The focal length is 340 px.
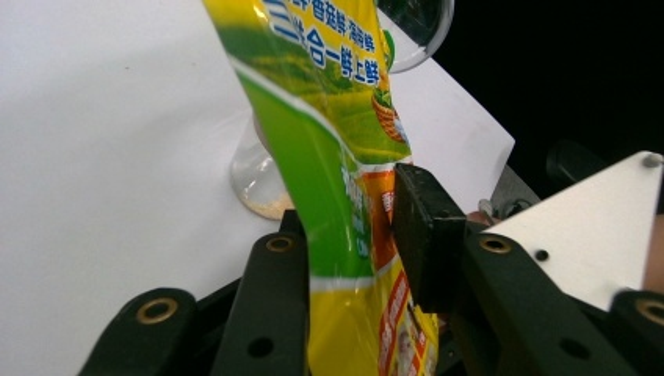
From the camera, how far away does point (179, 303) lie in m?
0.062

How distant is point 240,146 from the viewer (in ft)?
0.952

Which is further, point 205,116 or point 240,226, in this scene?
point 205,116

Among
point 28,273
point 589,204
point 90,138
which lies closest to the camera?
point 589,204

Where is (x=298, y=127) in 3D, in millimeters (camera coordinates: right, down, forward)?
(-6, -12, 68)

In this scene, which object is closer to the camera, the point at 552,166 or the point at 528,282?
the point at 528,282

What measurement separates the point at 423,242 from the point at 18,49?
318 millimetres

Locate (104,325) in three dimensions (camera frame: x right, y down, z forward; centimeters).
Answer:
(-13.2, 8.0, 19.6)

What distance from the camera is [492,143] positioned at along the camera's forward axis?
0.464 m

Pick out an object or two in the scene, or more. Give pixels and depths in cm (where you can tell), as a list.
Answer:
- jar (256,177): 28.3 cm
- pouch (337,118)

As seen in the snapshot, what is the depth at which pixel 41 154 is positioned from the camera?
22.1cm

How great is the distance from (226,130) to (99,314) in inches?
6.34

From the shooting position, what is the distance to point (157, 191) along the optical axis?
0.243m

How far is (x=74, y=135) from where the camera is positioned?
0.770 ft

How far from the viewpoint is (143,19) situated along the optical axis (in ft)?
0.995

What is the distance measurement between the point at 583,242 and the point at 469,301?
0.077m

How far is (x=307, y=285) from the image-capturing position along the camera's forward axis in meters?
0.067

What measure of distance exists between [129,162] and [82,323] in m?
0.109
